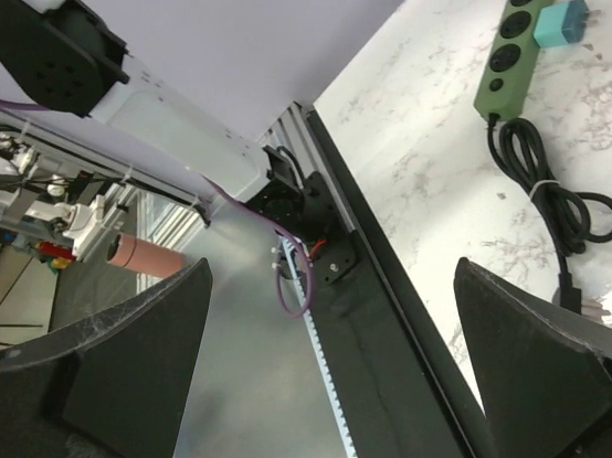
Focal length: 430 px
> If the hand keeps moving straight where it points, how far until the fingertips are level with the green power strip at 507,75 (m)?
0.344 m more.
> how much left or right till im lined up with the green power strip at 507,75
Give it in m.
Roughly 0.195 m right for the green power strip at 507,75.
